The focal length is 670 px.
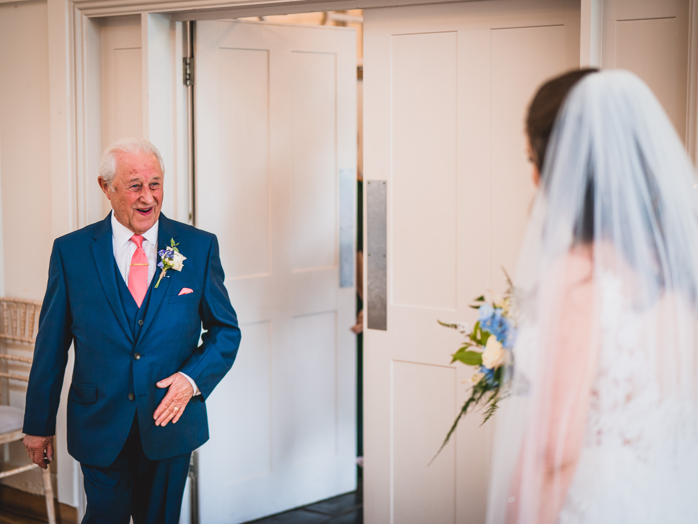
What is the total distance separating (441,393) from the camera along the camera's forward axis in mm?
2772

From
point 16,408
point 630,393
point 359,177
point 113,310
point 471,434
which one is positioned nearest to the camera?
point 630,393

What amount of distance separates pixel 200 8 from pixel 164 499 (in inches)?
78.2

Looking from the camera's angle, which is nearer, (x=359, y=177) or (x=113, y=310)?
(x=113, y=310)

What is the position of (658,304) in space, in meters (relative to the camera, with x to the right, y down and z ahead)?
(0.63, 0.09, 1.36)

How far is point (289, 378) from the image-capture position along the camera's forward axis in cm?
357

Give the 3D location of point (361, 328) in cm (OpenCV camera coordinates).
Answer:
(7, 37, 374)

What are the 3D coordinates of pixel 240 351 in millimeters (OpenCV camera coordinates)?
(-540, 447, 3382)

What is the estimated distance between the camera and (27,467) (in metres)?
3.20

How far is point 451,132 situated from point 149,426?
1.57m

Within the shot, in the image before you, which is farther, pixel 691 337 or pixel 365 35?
pixel 365 35

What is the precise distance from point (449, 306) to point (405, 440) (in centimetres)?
62

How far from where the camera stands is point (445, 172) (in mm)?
2693

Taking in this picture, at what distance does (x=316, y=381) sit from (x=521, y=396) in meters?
2.35

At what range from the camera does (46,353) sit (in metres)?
2.31

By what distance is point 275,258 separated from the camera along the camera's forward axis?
345cm

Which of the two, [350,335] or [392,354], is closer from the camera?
[392,354]

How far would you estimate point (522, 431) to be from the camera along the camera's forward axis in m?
1.41

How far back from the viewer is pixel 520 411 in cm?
142

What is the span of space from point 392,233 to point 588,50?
3.42 feet

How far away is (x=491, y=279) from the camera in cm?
264

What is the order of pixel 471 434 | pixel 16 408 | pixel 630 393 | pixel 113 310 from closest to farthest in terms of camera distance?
pixel 630 393
pixel 113 310
pixel 471 434
pixel 16 408

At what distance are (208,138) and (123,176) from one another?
0.95 meters
